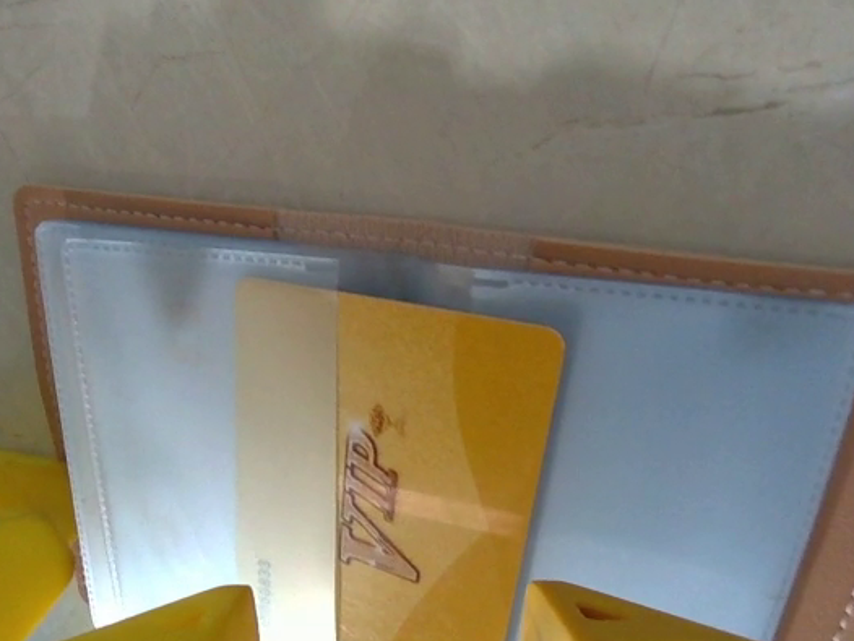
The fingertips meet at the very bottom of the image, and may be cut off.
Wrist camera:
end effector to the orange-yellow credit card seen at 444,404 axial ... 0.9 inches.
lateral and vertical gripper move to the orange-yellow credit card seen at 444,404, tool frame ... Right: 0.4 inches, up: 0.9 inches.
